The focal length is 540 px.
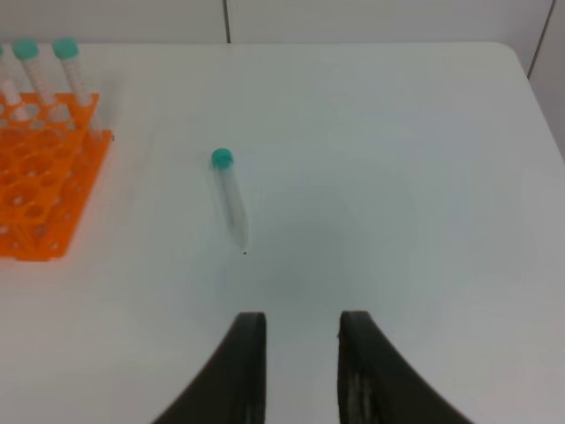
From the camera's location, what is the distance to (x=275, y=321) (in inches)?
16.83

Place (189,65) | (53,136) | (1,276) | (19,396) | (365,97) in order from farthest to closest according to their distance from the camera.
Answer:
(189,65)
(365,97)
(53,136)
(1,276)
(19,396)

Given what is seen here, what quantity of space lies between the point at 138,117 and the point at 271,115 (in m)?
0.15

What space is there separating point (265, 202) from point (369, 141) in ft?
0.46

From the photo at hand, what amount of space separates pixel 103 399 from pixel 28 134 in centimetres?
26.4

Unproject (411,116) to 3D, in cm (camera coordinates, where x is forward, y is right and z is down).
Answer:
(59.8, 14.1, -10.7)

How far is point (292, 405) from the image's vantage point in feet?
1.26

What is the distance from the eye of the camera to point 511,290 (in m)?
0.45

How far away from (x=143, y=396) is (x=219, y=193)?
1.450 feet

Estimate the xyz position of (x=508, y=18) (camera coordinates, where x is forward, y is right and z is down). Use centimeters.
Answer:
(66.7, 27.5, -23.9)

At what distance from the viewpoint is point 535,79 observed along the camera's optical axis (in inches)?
28.35

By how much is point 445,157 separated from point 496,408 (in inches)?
19.65

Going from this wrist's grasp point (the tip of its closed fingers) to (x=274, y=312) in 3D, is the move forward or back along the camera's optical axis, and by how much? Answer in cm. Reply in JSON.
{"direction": "forward", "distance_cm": 31.3}

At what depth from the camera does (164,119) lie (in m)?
0.60

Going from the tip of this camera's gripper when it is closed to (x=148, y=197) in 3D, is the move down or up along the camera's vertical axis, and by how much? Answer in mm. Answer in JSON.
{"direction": "up", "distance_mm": 45}

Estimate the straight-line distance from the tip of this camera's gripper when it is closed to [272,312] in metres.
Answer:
0.32

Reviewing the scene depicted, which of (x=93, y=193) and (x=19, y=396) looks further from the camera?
(x=93, y=193)

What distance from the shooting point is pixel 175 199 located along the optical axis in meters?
0.52

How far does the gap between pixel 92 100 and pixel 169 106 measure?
0.10 meters

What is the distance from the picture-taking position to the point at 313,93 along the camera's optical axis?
629 mm

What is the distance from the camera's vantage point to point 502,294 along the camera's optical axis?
44.4cm

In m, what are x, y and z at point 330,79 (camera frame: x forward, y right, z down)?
(0.646, 0.055, -0.160)

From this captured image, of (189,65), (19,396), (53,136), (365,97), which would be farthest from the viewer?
(189,65)

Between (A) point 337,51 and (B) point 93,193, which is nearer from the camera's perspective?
(B) point 93,193

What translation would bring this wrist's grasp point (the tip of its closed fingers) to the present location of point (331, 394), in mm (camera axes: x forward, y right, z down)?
(267, 31, 100)

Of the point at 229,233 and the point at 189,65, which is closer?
the point at 229,233

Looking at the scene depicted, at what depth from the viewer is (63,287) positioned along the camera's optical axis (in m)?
0.45
